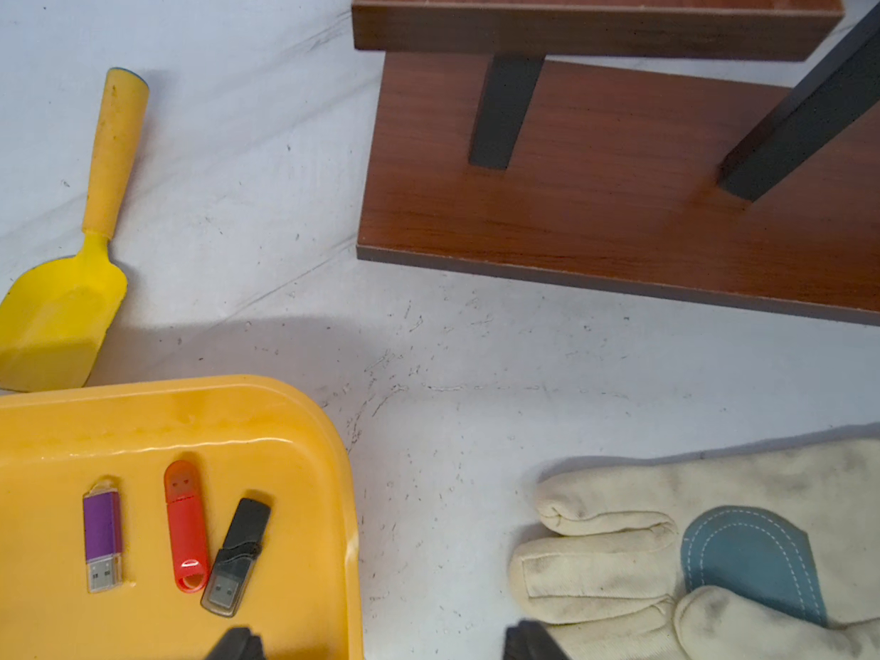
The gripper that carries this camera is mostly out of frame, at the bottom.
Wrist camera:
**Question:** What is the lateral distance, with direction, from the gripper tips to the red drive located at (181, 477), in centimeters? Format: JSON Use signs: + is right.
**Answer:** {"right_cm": -11.2}

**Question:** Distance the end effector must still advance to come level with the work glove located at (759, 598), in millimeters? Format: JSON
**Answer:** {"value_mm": 113}

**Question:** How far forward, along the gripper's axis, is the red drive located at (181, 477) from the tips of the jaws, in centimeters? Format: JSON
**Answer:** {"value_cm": 15.1}

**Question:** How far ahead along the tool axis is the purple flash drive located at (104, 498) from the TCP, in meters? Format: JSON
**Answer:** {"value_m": 0.144}

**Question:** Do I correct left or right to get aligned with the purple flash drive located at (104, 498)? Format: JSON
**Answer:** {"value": "left"}

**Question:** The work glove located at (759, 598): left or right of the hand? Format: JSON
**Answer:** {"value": "right"}

